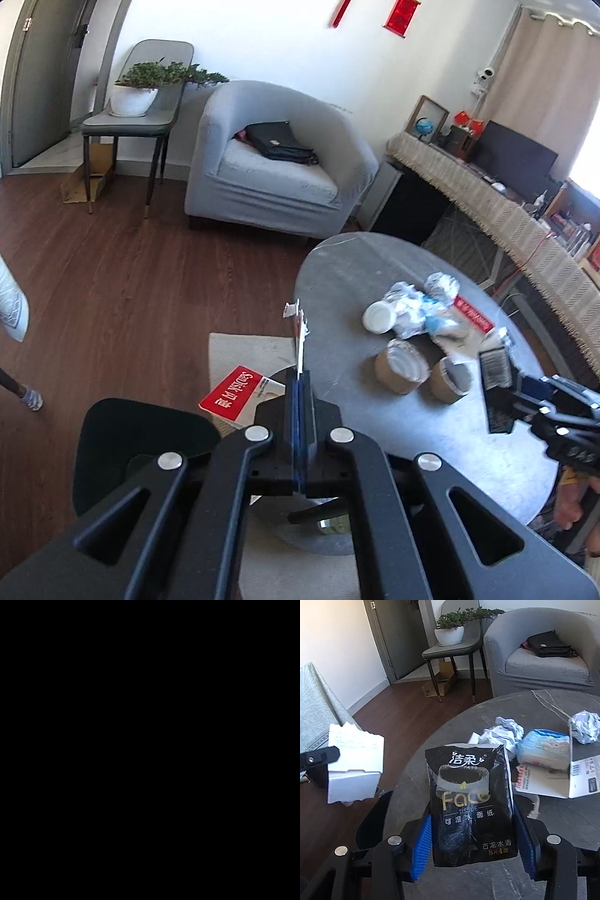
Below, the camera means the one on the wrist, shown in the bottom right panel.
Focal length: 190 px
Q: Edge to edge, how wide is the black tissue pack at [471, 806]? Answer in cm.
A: 4.7 cm
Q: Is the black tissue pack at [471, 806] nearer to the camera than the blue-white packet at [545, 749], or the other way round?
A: the black tissue pack
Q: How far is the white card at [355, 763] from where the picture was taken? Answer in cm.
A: 19.6 cm
